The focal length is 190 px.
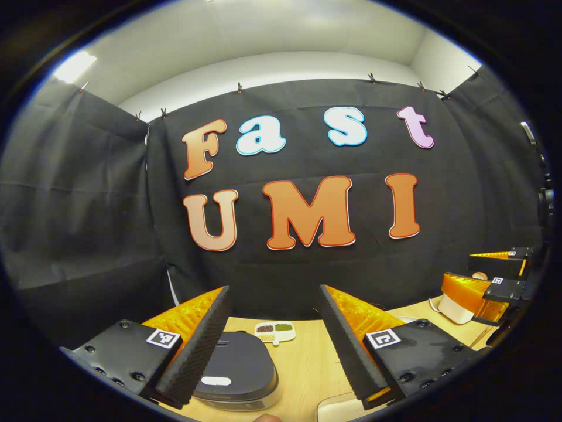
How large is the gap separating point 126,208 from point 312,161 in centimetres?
96.3

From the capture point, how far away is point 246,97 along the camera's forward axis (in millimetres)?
845

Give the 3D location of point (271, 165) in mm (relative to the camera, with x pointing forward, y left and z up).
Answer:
(783, 38, 222)

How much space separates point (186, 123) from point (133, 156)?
40.6 centimetres

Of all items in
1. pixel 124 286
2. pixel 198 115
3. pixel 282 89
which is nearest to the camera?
pixel 124 286

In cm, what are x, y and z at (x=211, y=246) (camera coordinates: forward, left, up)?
(86.3, 34.1, -19.9)

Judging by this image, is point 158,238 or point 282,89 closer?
point 282,89

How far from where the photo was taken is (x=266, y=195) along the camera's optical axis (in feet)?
2.538

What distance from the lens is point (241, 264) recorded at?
825 mm

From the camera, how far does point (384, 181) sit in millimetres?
669

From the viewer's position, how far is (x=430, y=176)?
0.594 m

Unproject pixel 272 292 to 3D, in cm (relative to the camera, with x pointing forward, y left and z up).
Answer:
(78.3, 3.6, -42.5)

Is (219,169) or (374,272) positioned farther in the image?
(219,169)

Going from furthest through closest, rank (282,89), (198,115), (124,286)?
1. (198,115)
2. (282,89)
3. (124,286)

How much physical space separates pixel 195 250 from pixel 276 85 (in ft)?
3.751

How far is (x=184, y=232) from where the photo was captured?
3.167 ft

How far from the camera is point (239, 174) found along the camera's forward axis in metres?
0.820

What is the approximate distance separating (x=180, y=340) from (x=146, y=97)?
77.39 inches

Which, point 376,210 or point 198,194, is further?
point 198,194

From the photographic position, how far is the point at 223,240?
83.7cm

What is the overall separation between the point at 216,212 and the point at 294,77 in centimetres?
102.8

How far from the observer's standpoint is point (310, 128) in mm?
744

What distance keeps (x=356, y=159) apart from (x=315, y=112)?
31.4cm
